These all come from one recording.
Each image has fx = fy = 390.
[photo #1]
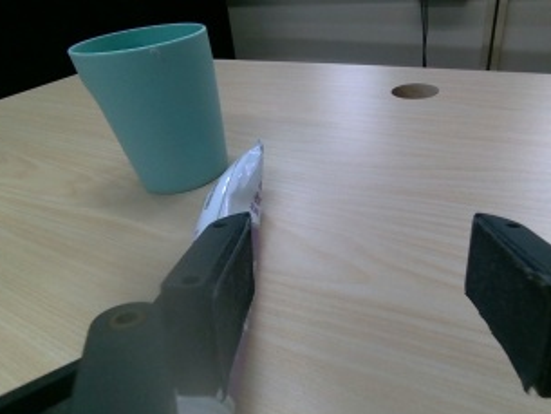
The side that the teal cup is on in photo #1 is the left.
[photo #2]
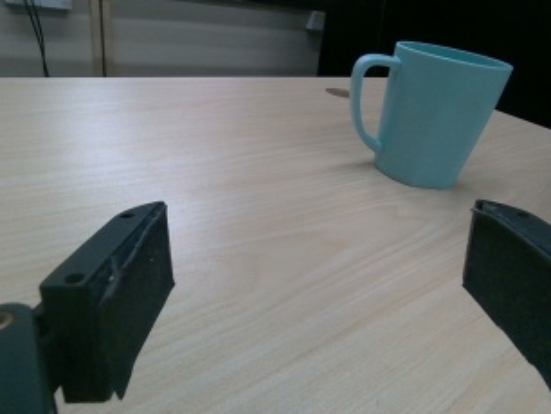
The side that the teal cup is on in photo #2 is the right.
